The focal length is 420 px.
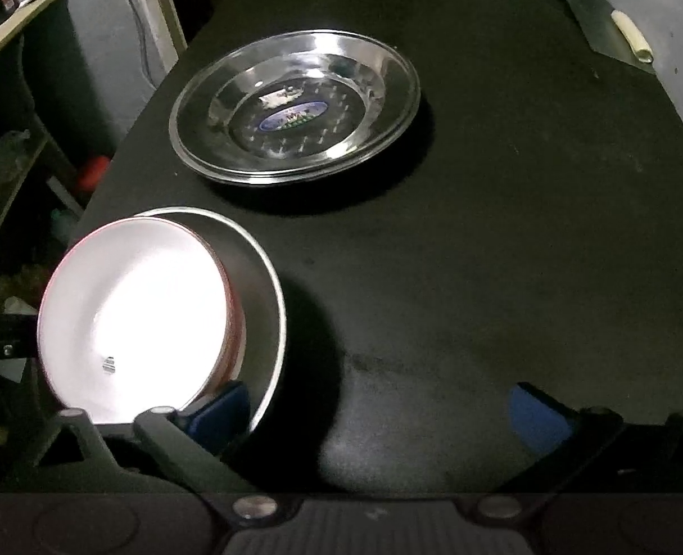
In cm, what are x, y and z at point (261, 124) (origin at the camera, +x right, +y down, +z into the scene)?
(-5.8, -10.7, 27.7)

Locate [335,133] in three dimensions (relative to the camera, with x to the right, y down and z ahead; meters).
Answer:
(-0.005, -0.094, 0.261)

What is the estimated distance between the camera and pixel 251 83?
0.957ft

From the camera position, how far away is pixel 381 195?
245 mm

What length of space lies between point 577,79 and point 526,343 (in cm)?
26.0

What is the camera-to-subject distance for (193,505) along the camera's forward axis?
0.179 feet

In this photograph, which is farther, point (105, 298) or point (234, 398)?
point (105, 298)

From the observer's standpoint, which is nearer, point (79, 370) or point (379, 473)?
point (79, 370)

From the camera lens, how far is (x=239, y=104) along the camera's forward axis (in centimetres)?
28.7

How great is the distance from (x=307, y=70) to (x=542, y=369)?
0.27 m

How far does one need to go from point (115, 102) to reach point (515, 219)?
1.16 meters

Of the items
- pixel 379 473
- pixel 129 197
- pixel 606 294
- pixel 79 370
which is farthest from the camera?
pixel 129 197

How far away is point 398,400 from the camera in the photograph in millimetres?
188

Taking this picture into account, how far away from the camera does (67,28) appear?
0.75 metres

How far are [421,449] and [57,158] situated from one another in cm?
129.7

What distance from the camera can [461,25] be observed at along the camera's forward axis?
1.120 feet

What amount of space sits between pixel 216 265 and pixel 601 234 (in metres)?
0.22

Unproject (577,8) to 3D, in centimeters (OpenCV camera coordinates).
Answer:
(26.9, -32.4, 35.8)

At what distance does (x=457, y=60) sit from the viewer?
31.0 cm

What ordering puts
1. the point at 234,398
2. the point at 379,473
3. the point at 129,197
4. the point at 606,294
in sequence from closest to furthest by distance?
the point at 234,398 < the point at 379,473 < the point at 606,294 < the point at 129,197

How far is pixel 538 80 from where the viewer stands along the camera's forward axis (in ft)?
0.97

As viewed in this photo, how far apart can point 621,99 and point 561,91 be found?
2.52 inches

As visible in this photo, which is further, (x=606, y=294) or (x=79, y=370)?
(x=606, y=294)
